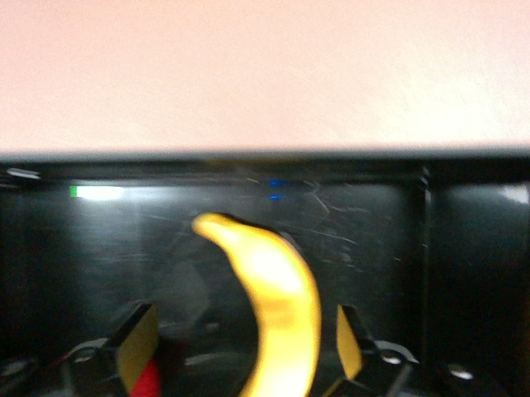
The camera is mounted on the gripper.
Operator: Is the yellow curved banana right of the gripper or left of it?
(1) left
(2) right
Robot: 2
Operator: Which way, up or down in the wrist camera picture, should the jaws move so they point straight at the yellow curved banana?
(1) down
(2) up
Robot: 2
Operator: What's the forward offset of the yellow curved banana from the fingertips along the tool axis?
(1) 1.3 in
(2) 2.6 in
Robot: 1
